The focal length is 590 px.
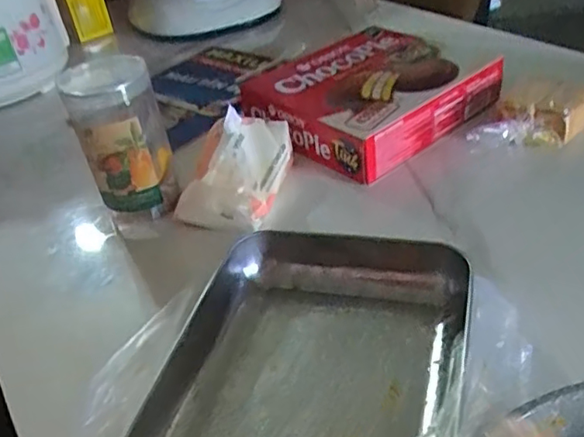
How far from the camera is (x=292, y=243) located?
0.49 m

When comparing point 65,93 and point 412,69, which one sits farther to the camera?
point 412,69

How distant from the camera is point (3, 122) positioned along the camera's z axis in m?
0.92

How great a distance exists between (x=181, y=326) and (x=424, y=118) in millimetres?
353

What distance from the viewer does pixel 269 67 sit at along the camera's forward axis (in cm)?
86.6

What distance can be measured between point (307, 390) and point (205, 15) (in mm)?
779

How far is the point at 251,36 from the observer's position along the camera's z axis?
41.76 inches

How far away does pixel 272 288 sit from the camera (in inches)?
19.60

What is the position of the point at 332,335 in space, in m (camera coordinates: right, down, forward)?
(0.032, 0.093, 0.463)

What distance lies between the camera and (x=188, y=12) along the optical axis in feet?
3.39

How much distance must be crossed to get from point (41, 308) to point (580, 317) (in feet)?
1.72

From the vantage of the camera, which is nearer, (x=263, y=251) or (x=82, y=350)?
(x=263, y=251)

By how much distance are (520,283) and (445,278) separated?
0.328 feet

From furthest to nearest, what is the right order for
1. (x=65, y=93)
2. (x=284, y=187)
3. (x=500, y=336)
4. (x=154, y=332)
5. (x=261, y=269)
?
(x=284, y=187), (x=65, y=93), (x=261, y=269), (x=154, y=332), (x=500, y=336)

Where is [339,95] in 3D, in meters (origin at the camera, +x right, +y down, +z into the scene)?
(0.055, -0.142, 0.680)

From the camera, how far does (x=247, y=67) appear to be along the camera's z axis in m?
0.90

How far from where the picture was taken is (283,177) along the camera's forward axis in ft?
2.09

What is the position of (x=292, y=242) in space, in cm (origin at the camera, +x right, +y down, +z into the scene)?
(0.0, 2.1, 49.5)

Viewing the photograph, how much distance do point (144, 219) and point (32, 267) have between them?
12.7 centimetres

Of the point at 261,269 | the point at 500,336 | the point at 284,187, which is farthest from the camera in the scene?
the point at 284,187

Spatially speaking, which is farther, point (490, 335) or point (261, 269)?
point (261, 269)

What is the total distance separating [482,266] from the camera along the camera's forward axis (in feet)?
1.69

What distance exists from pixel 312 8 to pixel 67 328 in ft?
2.44
